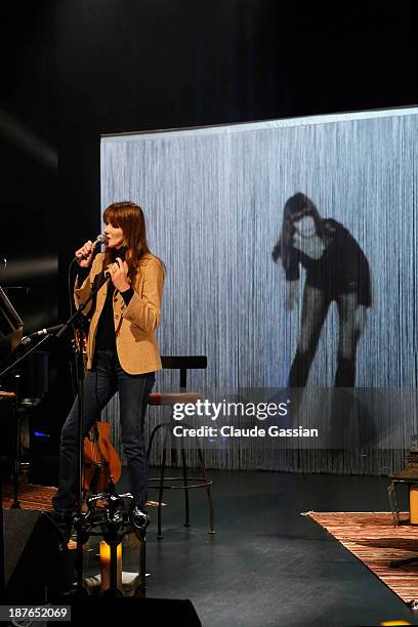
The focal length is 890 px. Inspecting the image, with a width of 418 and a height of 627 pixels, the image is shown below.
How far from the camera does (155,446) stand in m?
6.99

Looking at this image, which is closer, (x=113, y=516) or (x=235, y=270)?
(x=113, y=516)

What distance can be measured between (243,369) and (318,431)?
28.5 inches

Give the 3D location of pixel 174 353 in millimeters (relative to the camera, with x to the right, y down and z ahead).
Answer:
(-265, 313, 6891)

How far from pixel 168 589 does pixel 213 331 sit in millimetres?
3557

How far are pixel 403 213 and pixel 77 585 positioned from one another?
4.29 m

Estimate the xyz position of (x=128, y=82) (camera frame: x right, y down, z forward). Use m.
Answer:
(-0.63, -1.82, 7.04)

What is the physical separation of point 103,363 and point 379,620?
1.59 meters

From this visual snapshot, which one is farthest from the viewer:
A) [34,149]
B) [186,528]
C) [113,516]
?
[34,149]

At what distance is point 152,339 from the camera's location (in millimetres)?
3902

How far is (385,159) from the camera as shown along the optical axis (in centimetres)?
640

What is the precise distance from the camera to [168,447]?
23.4 feet

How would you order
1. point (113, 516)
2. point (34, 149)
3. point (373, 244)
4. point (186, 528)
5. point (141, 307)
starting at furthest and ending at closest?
point (34, 149) > point (373, 244) > point (186, 528) > point (141, 307) > point (113, 516)

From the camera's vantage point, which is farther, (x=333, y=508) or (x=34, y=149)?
(x=34, y=149)

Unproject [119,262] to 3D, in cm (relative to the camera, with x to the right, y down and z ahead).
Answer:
(-35, -20, 344)

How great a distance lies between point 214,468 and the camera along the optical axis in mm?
6836

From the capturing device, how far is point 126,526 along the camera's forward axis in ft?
9.14

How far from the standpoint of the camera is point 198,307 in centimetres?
684

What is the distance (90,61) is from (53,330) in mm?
4683

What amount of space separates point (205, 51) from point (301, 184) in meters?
1.27

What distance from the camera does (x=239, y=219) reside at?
6.78 m

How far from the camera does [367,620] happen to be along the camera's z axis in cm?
297

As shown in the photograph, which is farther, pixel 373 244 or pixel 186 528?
pixel 373 244
